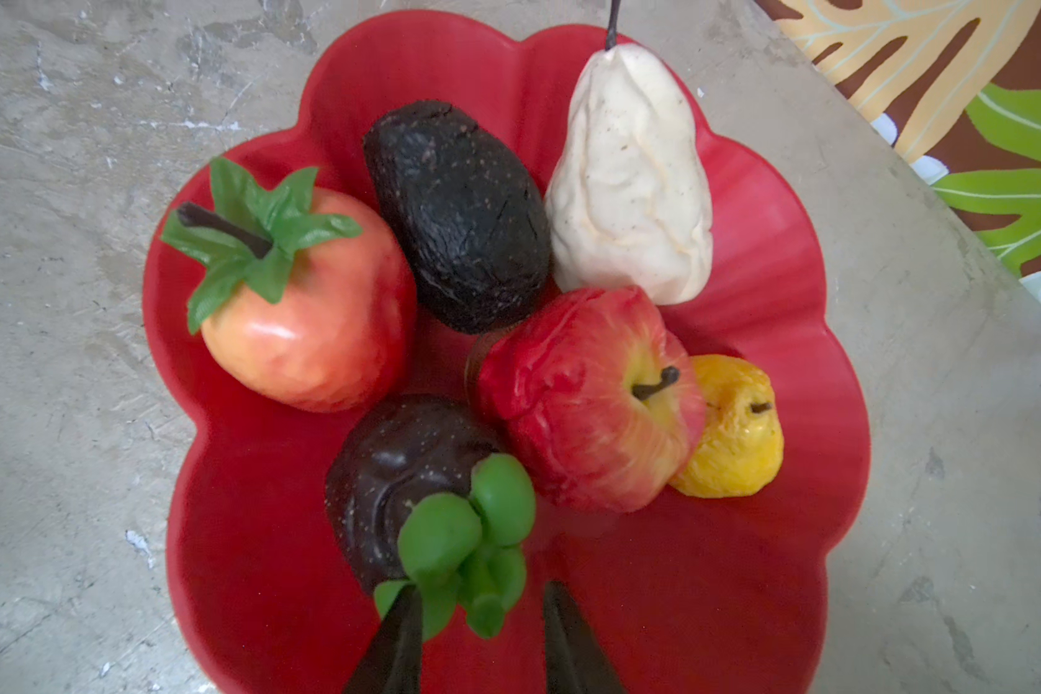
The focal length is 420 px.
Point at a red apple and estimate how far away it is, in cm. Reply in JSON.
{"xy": [590, 399], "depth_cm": 11.6}
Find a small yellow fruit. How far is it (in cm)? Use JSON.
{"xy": [735, 464], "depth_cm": 15.3}
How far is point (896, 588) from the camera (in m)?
0.23
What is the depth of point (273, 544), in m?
0.12
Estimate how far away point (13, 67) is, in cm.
15.4
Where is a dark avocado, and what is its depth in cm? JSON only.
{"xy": [457, 192], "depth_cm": 13.1}
